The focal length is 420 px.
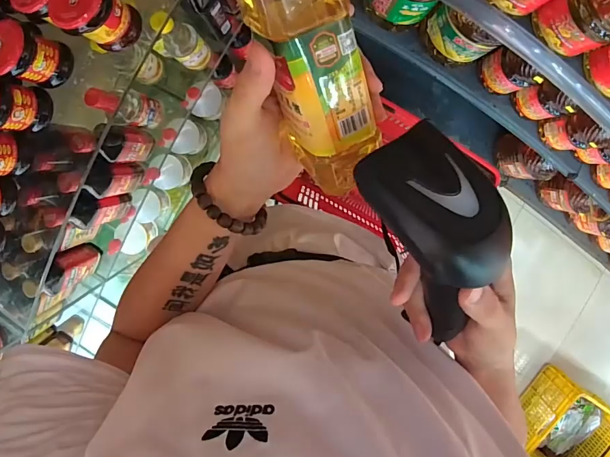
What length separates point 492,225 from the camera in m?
0.216

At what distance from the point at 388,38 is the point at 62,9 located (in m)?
0.798

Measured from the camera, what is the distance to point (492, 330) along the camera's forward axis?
0.261m

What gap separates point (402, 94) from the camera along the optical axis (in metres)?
1.457

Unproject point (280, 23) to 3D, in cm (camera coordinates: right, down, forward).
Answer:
(-1.1, -10.4, 19.5)

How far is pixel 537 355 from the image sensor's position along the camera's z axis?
182.2 cm

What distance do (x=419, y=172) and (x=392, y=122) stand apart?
79.6 centimetres

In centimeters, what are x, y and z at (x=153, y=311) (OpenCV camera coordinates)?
(-14.5, 8.1, 38.2)

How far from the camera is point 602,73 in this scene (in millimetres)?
524

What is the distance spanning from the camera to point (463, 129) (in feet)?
4.680

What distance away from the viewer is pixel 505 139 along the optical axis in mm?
1260

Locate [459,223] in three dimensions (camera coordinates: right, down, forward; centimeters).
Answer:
(8.4, -0.2, 21.7)

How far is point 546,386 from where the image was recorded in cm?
171.8

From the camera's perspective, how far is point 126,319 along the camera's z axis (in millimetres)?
394
